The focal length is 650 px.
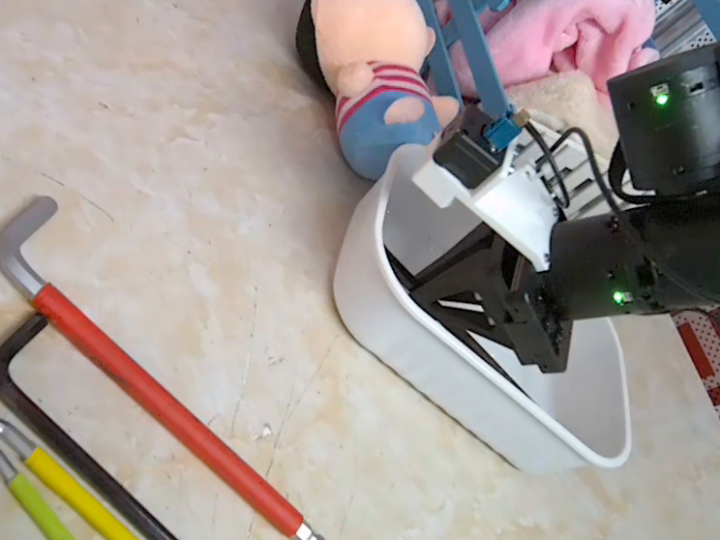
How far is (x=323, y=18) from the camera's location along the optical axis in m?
0.527

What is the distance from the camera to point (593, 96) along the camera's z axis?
25.29 inches

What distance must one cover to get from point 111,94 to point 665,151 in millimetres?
327

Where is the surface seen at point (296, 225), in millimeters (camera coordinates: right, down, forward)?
(-50, -32, 480)

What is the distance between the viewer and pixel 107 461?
302 millimetres

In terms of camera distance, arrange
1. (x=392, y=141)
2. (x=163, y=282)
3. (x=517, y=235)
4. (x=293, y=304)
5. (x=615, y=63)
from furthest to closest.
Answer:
(x=615, y=63) > (x=392, y=141) > (x=293, y=304) > (x=517, y=235) > (x=163, y=282)

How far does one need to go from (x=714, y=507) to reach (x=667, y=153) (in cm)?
48.6

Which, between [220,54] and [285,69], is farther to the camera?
[285,69]

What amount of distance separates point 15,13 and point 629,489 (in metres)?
0.604

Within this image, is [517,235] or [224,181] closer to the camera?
[517,235]

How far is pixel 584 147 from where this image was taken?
613 millimetres

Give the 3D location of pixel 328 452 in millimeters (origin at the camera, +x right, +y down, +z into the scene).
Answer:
(-22, 104, 401)

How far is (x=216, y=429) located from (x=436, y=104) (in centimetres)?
33.8

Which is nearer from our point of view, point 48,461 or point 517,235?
point 48,461

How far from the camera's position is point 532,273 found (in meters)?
0.411

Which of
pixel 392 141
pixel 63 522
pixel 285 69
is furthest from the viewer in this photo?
pixel 285 69

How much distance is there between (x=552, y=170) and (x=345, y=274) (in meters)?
0.269

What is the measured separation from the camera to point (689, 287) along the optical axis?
0.376 meters

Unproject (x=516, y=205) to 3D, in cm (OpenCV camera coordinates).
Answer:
(8.7, -3.6, 40.0)

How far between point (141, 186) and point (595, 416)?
1.244ft

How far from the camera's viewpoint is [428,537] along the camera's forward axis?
1.392ft

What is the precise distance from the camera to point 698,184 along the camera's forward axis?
359 mm

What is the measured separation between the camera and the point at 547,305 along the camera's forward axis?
1.366ft
